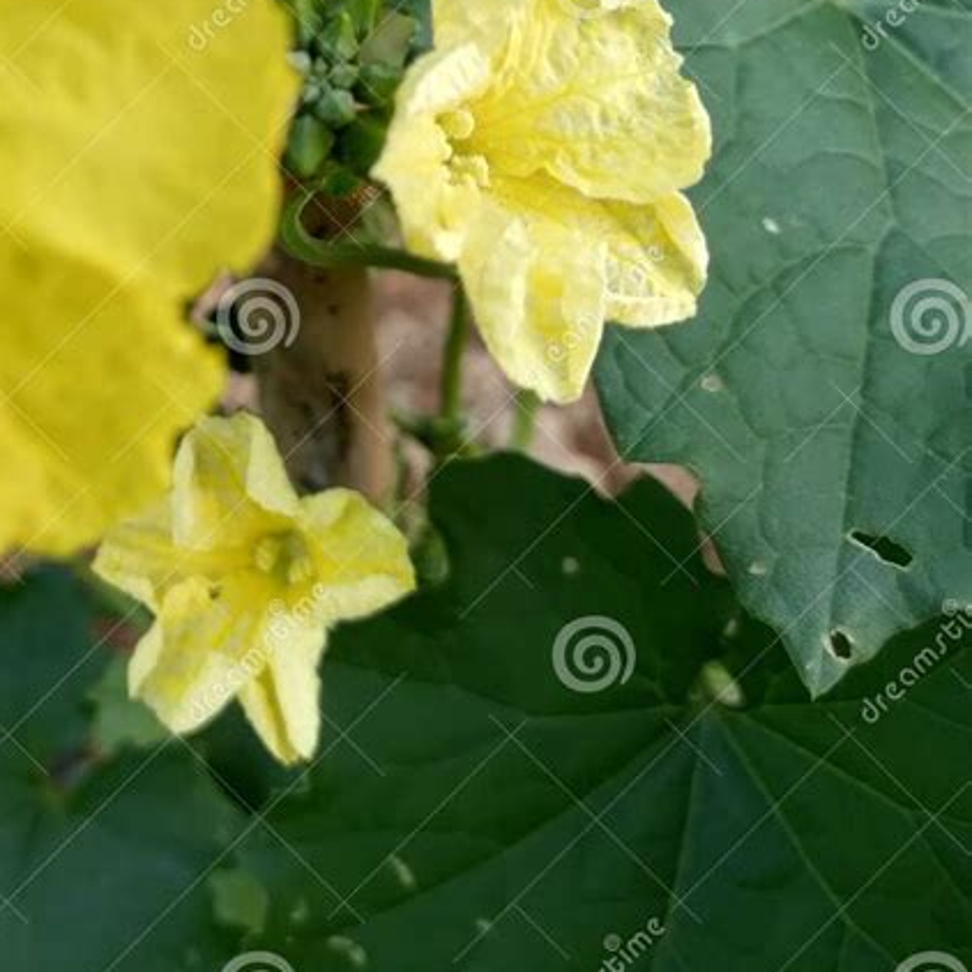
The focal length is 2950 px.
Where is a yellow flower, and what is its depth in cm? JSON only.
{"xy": [547, 143], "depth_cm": 31.0}
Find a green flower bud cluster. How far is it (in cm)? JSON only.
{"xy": [342, 77], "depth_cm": 32.6}
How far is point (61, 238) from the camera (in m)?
0.258
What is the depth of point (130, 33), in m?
0.258
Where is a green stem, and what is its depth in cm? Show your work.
Location: (348, 247)
Endpoints: (279, 226), (452, 277)
Apparent span = √((452 − 279)² + (277 − 226)²) = 180 px
True span ≈ 2.1 cm
Depth = focal length × true span / apparent span = 2950 × 2.1 / 180 = 34.4 cm
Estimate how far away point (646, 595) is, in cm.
41.6
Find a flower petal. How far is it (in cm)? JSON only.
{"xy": [595, 90], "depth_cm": 30.9}
